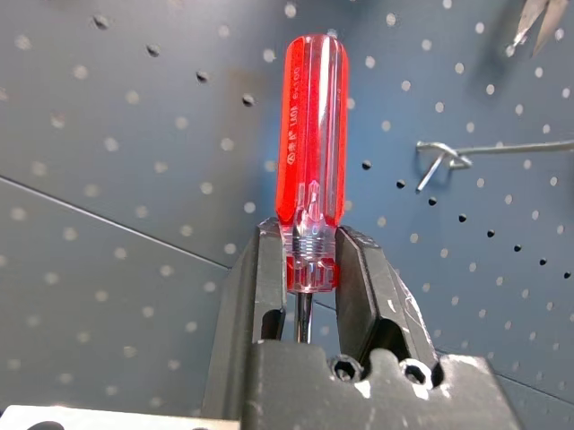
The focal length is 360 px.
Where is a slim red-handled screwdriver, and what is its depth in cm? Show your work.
Location: (309, 201)
Edge pixels: (277, 186), (343, 190)
Span in pixels = √((343 - 277)² + (190 - 186)²) = 66 px
True span ≈ 2.2 cm
Distance = focal length · true span / span in pixels = 360 · 2.2 / 66 = 12.0 cm
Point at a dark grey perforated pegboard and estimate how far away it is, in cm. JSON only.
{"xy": [128, 124], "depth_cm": 17.2}
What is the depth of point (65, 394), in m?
0.18
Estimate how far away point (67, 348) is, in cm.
17.8
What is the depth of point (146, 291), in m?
0.18
